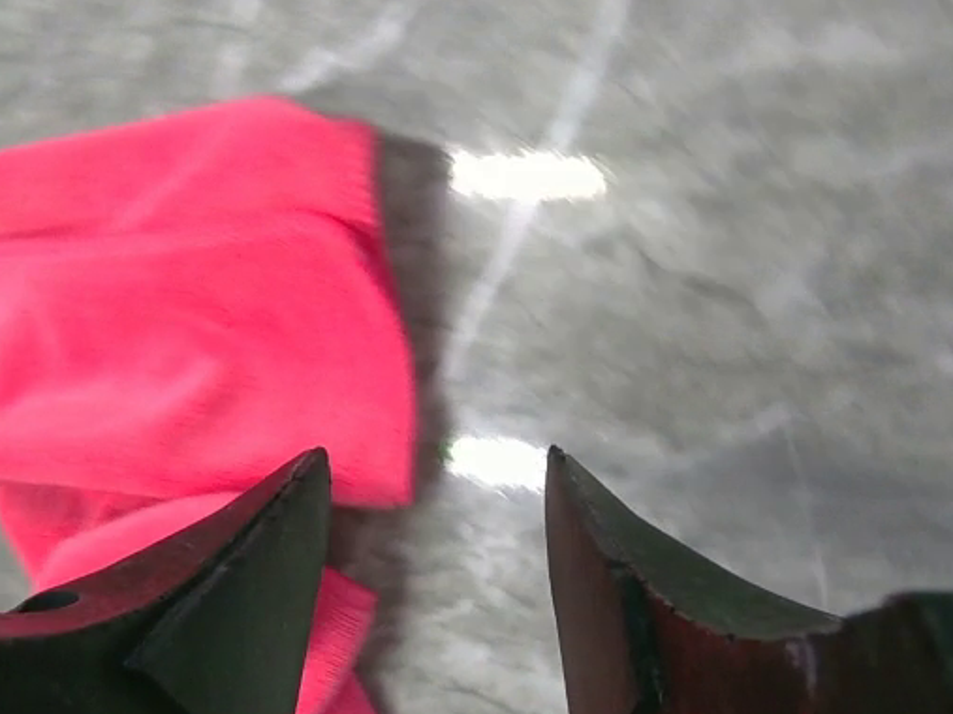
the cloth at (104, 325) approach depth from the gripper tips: 0.075 meters.
